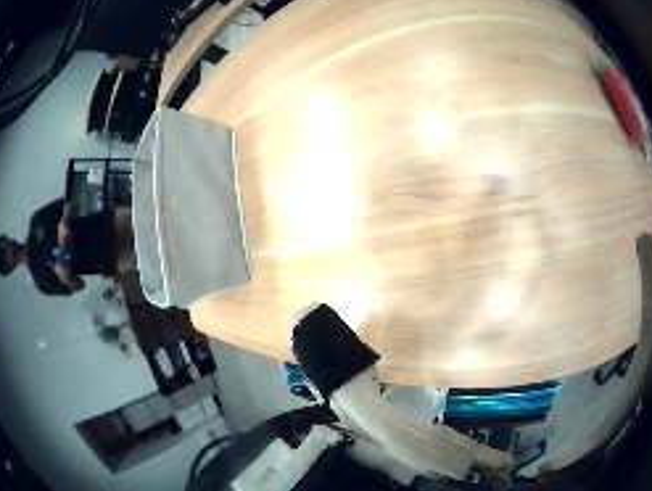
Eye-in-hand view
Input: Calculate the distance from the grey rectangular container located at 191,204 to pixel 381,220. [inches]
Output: Close to 10.9in.
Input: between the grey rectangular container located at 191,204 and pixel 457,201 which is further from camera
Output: Looks like the grey rectangular container located at 191,204.
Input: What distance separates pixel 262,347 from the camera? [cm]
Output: Close to 36.9cm.
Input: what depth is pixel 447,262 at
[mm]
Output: About 200mm.
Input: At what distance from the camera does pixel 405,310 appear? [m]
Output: Roughly 0.228m from the viewpoint.
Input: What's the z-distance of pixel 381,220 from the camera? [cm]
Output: Around 23.3cm.
